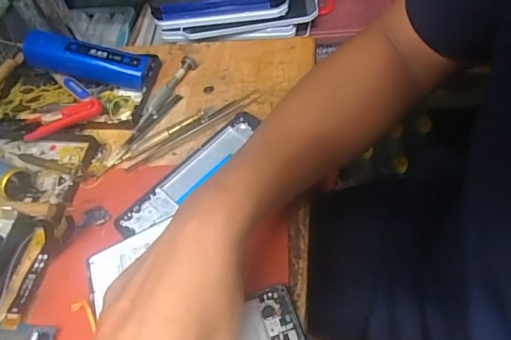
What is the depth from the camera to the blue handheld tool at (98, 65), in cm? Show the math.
Edge pixels: (22, 46), (155, 76)
Physical size across the view ≈ 15.5 cm
Apparent size = √((155 - 22)² + (76 - 46)²) = 136 px
Focal length ≈ 440 px
Distance from the camera = focal length × physical size / apparent size = 440 × 15.5 / 136 = 50.1 cm
